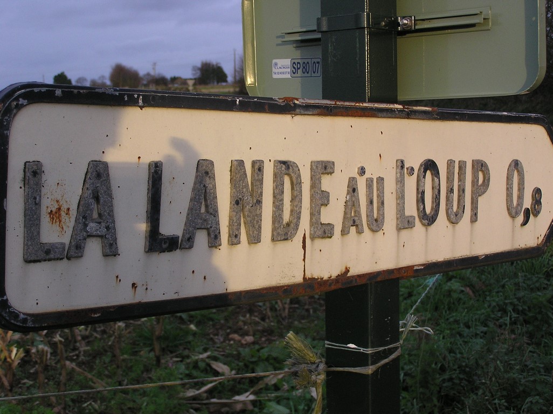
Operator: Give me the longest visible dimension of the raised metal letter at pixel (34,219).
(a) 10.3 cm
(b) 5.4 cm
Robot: (a) 10.3 cm
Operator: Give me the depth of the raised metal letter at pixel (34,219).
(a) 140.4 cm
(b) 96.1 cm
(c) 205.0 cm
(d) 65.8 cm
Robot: (b) 96.1 cm
